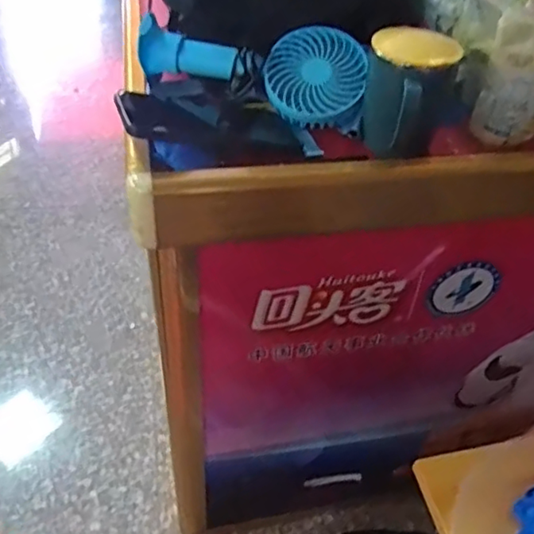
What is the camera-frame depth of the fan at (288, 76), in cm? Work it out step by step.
Opposite edges: (140, 65), (367, 80)
Physical size across the line of sight ≈ 23.0 cm
Size in pixels = sqrt((367 - 140)^2 + (80 - 65)^2) = 227 px
Focal length ≈ 580 px
Depth = focal length * physical size / size in pixels = 580 * 23.0 / 227 = 58.8 cm
